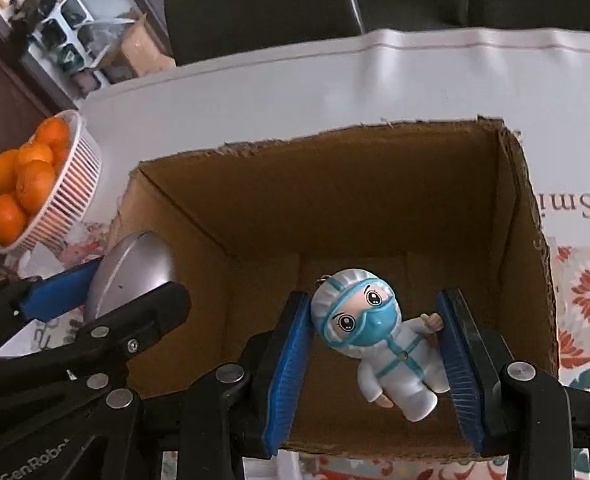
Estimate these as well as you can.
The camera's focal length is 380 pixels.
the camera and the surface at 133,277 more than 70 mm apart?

yes

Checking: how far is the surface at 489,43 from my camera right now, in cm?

36.8

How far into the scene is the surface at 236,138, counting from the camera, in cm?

44.5

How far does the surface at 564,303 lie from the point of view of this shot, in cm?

23.4

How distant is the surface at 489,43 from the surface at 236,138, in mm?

328

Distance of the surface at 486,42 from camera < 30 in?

yes

